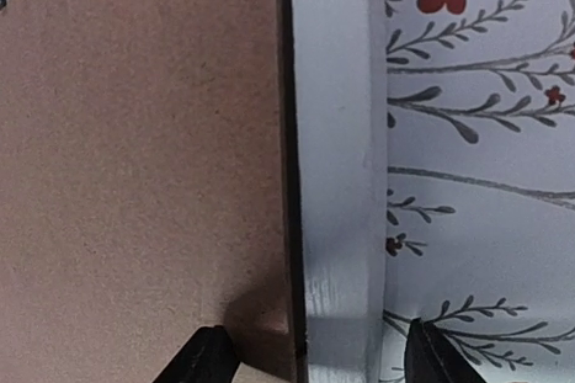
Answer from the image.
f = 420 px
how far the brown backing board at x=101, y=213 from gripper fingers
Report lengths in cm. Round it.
The gap is 7cm.

